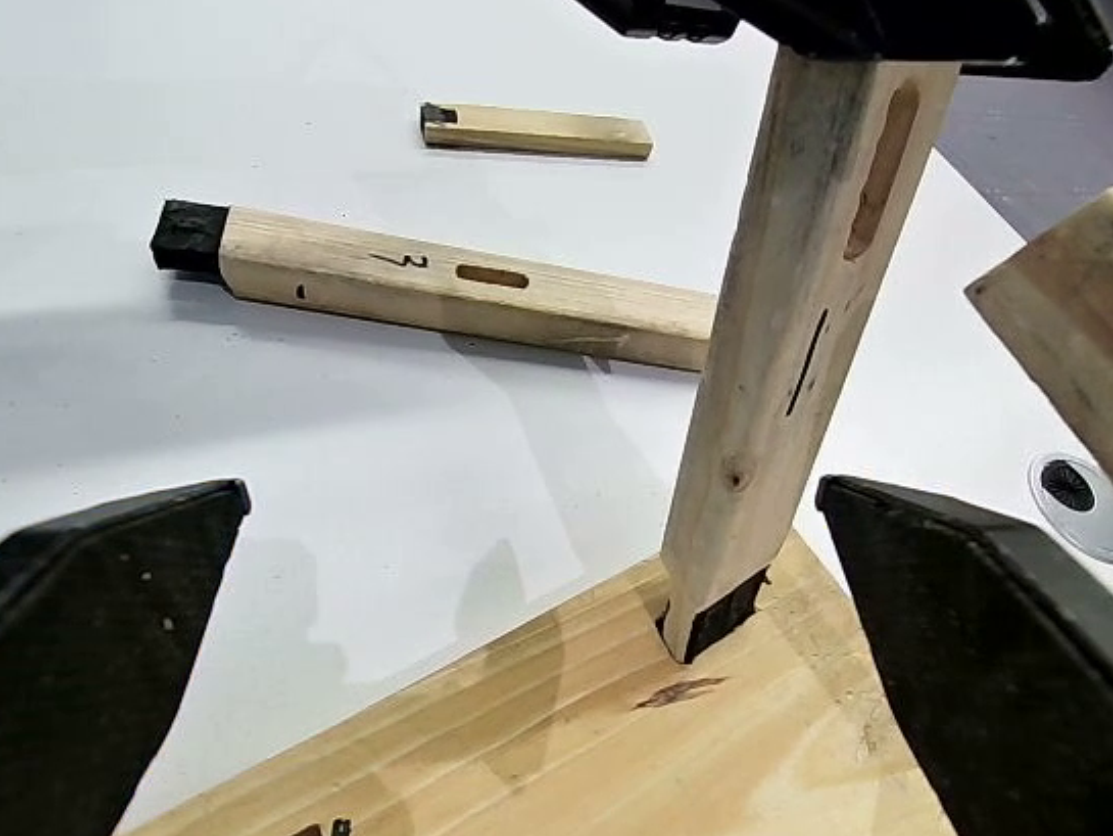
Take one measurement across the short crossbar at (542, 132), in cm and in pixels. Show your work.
Actual span ≈ 13.5 cm
Edge pixels: (422, 124), (650, 140)
Apparent span = √((650 − 422)² + (140 − 124)²) = 229 px
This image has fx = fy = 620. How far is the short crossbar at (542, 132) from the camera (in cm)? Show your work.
Depth = focal length × actual span ÷ apparent span = 620 × 13.5 ÷ 229 = 36.6 cm
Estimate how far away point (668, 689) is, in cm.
18.3
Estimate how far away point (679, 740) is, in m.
0.176
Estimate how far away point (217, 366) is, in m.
0.243
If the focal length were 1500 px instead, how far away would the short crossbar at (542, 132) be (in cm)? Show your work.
Depth = focal length × actual span ÷ apparent span = 1500 × 13.5 ÷ 229 = 88.4 cm
